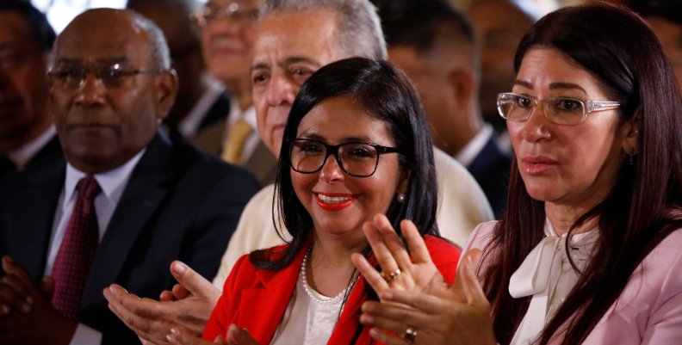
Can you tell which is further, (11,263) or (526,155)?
(11,263)

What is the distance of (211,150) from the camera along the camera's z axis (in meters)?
9.15

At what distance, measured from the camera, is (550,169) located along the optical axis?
371cm

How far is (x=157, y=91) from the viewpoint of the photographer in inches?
257

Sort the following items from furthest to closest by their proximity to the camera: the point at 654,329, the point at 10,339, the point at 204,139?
the point at 204,139
the point at 10,339
the point at 654,329

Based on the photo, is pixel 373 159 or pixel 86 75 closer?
pixel 373 159

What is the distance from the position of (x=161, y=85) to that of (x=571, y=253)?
3.04 meters

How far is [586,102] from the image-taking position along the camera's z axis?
143 inches

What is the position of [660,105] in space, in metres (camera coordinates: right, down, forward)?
(0.63, -0.13, 3.64)

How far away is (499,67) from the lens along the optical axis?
967 centimetres

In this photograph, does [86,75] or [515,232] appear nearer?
[515,232]

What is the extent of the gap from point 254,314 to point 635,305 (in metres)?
1.11

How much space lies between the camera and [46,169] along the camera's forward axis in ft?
22.4

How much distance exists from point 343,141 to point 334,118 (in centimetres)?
6

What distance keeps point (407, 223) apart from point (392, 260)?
0.08 m

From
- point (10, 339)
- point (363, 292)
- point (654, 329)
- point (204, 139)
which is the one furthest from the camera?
point (204, 139)

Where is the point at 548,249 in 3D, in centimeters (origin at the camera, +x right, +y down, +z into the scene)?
(43, 16, 381)

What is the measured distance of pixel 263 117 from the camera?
18.8 ft

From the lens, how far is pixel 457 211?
5.52 m

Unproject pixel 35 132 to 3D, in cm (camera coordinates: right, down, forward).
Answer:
(-136, -18, 823)

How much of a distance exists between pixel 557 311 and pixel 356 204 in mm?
692

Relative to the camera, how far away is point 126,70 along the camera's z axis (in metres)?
6.32

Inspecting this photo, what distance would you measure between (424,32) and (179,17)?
8.70ft
